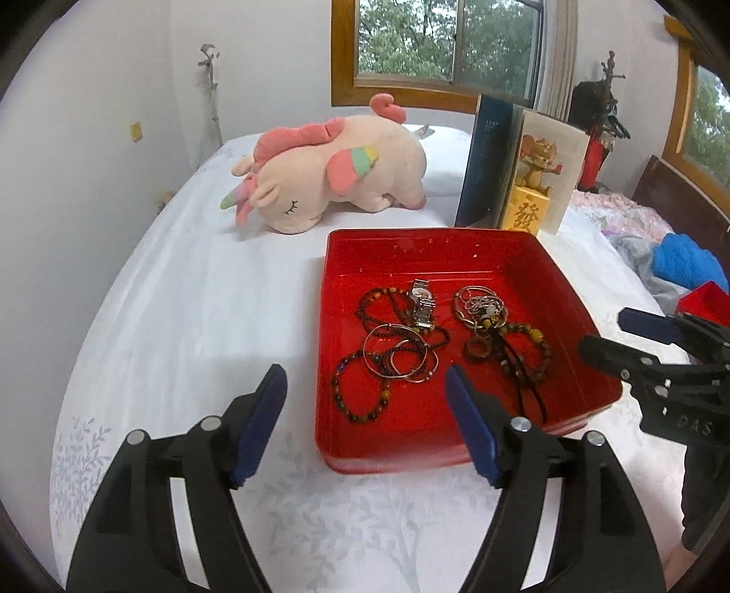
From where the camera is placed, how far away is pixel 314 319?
0.294m

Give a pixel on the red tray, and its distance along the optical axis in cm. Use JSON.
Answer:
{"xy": [570, 292], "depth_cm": 23.3}

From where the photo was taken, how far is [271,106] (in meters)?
1.310

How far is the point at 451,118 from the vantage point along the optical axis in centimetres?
155.5

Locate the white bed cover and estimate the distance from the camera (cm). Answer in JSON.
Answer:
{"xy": [192, 310], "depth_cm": 30.3}

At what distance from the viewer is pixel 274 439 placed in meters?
0.205

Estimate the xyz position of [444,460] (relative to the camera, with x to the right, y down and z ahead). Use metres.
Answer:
(0.054, 0.111, 0.166)

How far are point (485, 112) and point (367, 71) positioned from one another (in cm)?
161.7

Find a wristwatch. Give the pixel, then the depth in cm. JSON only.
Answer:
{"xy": [422, 303], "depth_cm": 28.6}

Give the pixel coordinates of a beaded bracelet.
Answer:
(361,392)

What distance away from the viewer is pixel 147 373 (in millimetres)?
239

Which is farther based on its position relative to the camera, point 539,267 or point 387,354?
point 539,267

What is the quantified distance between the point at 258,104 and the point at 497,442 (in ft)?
6.029

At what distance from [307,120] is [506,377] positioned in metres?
1.761

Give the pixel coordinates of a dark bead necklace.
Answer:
(381, 308)

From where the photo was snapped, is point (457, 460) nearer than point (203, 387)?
Yes

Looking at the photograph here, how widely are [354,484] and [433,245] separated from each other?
0.258m

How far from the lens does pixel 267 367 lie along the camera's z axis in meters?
0.253

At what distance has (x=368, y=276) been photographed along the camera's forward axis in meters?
0.338

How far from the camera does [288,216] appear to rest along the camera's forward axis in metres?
0.366

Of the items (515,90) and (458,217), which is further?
(515,90)

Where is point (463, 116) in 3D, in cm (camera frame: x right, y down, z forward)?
(67.0, -126.7, 154.1)
